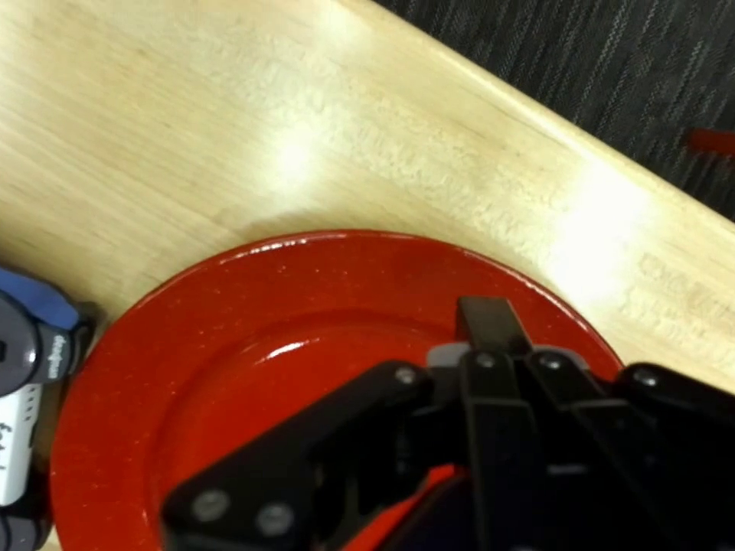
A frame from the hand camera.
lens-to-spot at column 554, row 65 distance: 43.5 inches
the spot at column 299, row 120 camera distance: 8.5 inches
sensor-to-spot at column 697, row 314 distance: 9.1 inches
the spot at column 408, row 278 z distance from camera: 8.5 inches
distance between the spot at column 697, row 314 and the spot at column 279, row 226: 7.0 inches
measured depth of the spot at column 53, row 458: 9.2 inches
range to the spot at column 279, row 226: 9.0 inches
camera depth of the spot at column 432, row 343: 9.1 inches
